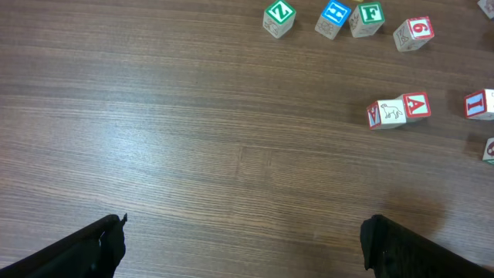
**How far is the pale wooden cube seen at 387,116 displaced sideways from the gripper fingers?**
0.161 metres to the right

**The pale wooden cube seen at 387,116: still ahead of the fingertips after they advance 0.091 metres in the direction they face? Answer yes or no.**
Yes

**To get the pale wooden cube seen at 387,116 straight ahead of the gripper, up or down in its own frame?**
Down

